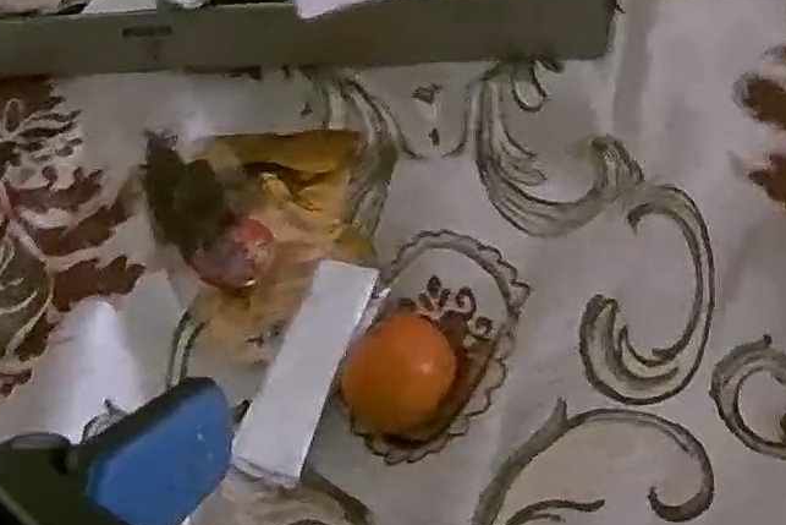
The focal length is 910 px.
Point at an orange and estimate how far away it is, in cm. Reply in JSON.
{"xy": [396, 381], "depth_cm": 24.5}
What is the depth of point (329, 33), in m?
0.34
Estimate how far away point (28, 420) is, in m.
0.26
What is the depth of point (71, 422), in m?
0.26
